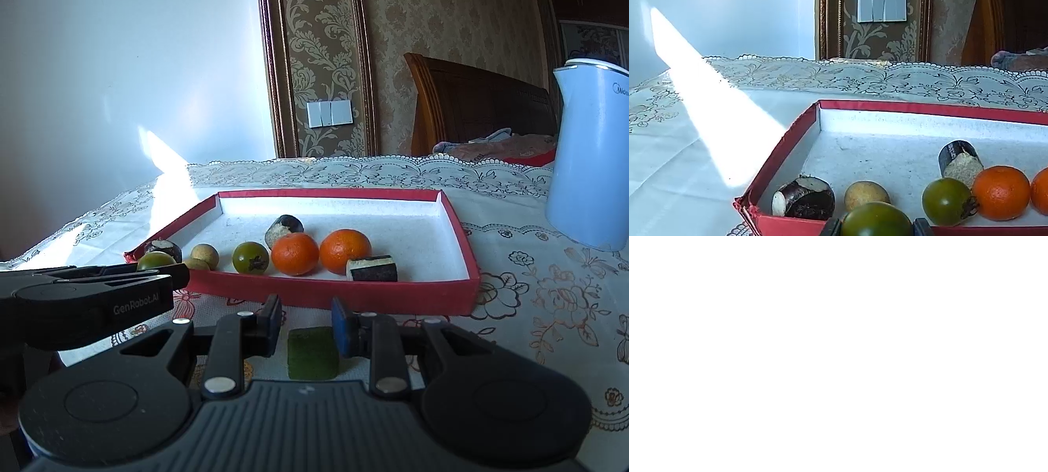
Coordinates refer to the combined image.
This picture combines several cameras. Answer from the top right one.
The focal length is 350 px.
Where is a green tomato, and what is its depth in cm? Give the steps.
Position in the image: (947, 201)
Edges: (925, 212), (970, 190)
Size in the image = sqrt((970 - 925)^2 + (212 - 190)^2) = 50 px
Physical size: about 3.4 cm
Depth = focal length * physical size / size in the image = 350 * 3.4 / 50 = 23.8 cm
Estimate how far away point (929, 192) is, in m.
0.230
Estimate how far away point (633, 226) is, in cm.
20.9
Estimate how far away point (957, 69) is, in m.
0.616
